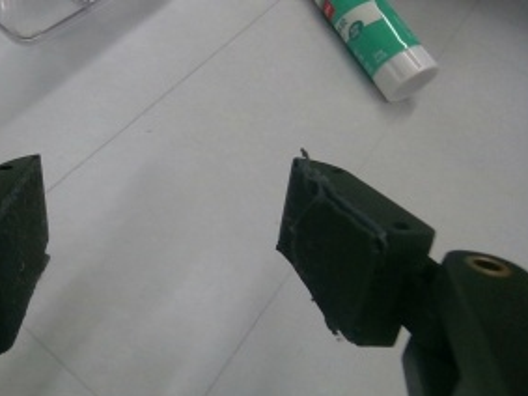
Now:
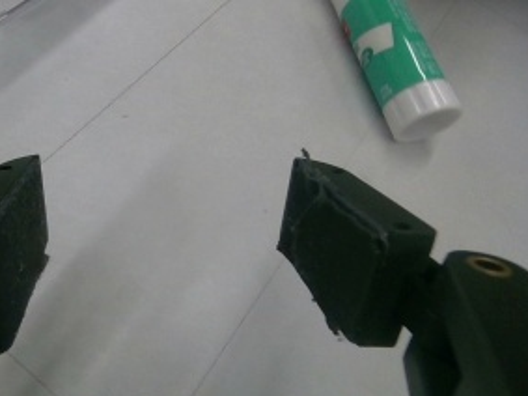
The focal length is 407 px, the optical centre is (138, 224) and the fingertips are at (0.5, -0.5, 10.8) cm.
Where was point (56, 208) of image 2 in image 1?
[85, 214]
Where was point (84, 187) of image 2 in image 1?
[111, 194]
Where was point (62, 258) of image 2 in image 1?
[88, 259]
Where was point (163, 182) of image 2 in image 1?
[181, 190]
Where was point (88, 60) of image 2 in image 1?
[116, 78]
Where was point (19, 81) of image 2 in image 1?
[52, 94]
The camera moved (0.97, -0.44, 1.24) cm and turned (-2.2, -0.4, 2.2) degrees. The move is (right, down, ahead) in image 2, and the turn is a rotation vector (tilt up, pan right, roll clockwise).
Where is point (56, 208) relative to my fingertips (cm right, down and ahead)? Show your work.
Match in image 1: (85, 214)
Lens distortion: small
Corrected for the turn = (85, 214) rotated by (2.2, 0.4, -2.2) degrees = (87, 200)
Parallax in x = 87 - 56 = 31 px
Pixels from centre = 87 - 138 = -51 px
Depth = (focal length · move right - pixels from centre · move ahead) / parallax = (407 · 0.97 - (-51) · 1.24) / 31 = (394.79 - (-63.24)) / 31 = 458.03 / 31 = 14.8 cm
Right of the camera = (x - centre x) · depth / focal length = (56 - 138) · 14.8 / 407 = -3.0 cm
Down from the camera = (y - centre y) · depth / focal length = (208 - 224) · 14.8 / 407 = -0.6 cm
Offset = (right, down, depth) - fingertips = (-3.0, -0.6, 14.8) - (0.5, -0.5, 10.8) = (-3.5, -0.1, 4.0) cm
If I closed now, would that point be between the fingertips? no
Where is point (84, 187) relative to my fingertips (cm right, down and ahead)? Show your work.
Match in image 1: (111, 194)
Lens distortion: small
Corrected for the turn = (111, 194) rotated by (2.2, 0.4, -2.2) degrees = (112, 179)
Parallax in x = 112 - 84 = 28 px
Pixels from centre = 112 - 138 = -26 px
Depth = (focal length · move right - pixels from centre · move ahead) / parallax = (407 · 0.97 - (-26) · 1.24) / 28 = (394.79 - (-32.24)) / 28 = 427.03 / 28 = 15.3 cm
Right of the camera = (x - centre x) · depth / focal length = (84 - 138) · 15.3 / 407 = -2.0 cm
Down from the camera = (y - centre y) · depth / focal length = (187 - 224) · 15.3 / 407 = -1.4 cm
Offset = (right, down, depth) - fingertips = (-2.0, -1.4, 15.3) - (0.5, -0.5, 10.8) = (-2.5, -0.9, 4.5) cm
If I closed now, would that point be between the fingertips? no
